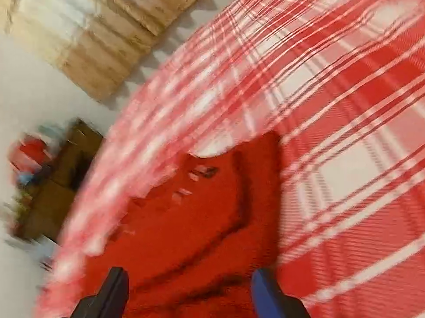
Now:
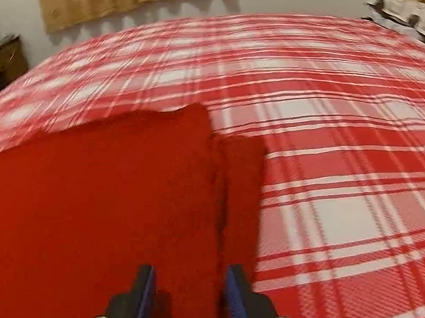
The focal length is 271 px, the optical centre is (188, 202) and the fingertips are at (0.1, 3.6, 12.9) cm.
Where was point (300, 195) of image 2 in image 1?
[308, 167]
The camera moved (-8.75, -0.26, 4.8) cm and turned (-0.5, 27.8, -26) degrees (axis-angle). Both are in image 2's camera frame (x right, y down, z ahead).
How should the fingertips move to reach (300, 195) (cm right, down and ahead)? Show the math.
Match in image 1: (308, 167)
Lens distortion: large, but it has little effect on this depth
Without the rotation = (308, 167) rotated by (0.5, -27.8, 26) degrees = (177, 191)
Shift in x = 177 - 300 = -123 px
Pixels from centre = 177 - 188 = -11 px
Depth = (focal length * move right - pixels from centre * move ahead) / shift = (271 * (-8.75) - (-11) * 4.8) / (-123) = (-2371.25 - (-52.8)) / (-123) = -2318.45 / (-123) = 18.8 cm
Right of the camera ≈ 8.3 cm
Down from the camera ≈ -0.6 cm
From the fingertips = (right, down, depth) - fingertips = (8.3, -0.6, 18.8) - (0.1, 3.6, 12.9) = (8.2, -4.2, 5.9) cm
Between the fingers? no
